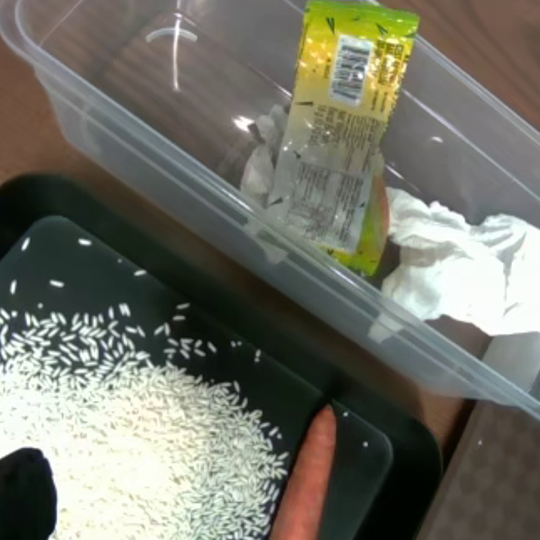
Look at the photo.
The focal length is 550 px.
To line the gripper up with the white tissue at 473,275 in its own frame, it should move 10 cm right and 6 cm down.
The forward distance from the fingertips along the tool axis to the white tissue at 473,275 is 21 cm.
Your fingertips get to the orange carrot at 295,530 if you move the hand 0 cm left, 17 cm down and 13 cm forward.
